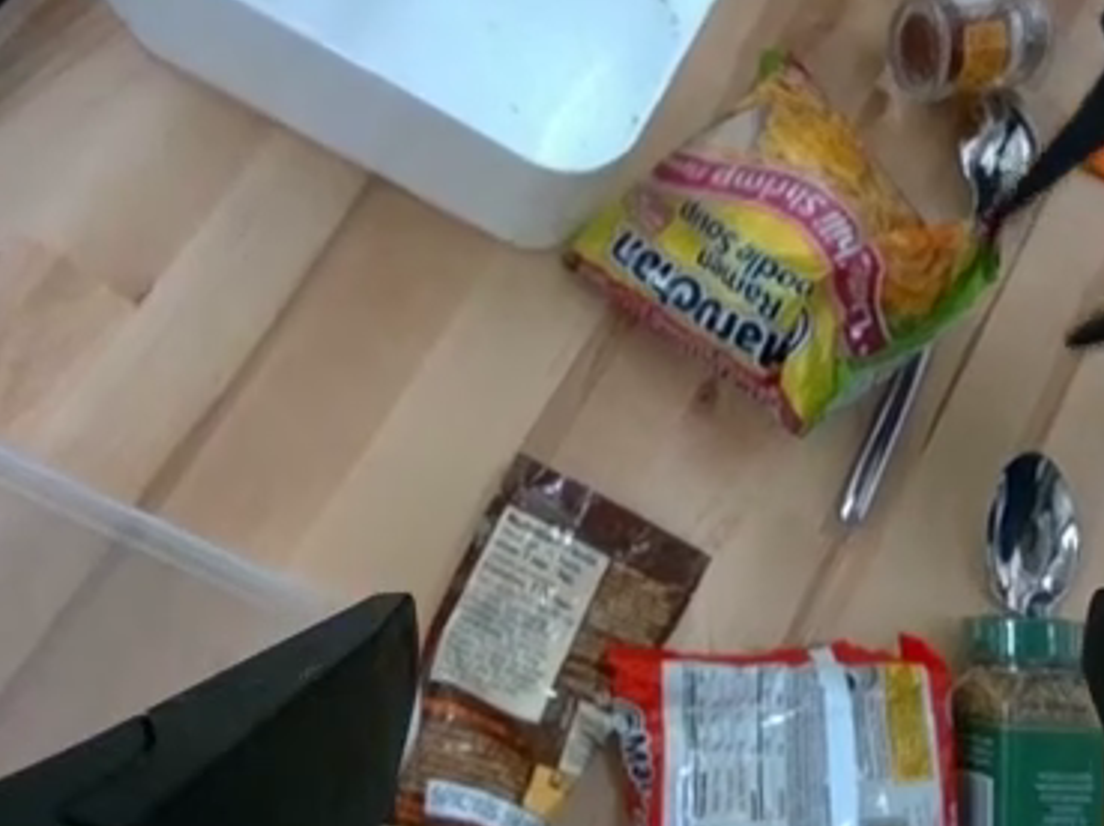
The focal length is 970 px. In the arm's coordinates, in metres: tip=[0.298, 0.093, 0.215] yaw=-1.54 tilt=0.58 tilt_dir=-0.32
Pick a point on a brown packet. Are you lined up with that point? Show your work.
Brown packet: pixel (525, 647)
Going straight down, the gripper lands at: (557, 641)
Error right in the picture ~ -0.011 m
Error up in the picture ~ -0.003 m
Picture right, in the arm's axes = (cos(yaw), sin(yaw)) = (cos(-1.54), sin(-1.54)) = (0.031, -1.000)
Picture up, in the arm's axes = (-sin(yaw), cos(yaw)) = (1.000, 0.031)
Move = error right * picture right + error up * picture up = -0.011 * (0.031, -1.000) + (-0.003) * (1.000, 0.031) = (-0.003, 0.011) m
New position = tip + move = (0.298, 0.093) + (-0.003, 0.011) = (0.295, 0.104) m
Length of the move = sqrt((-0.003)**2 + 0.011**2) = 0.011 m
Lined up (within 0.02 m)? 0.011 < 0.02, so yes
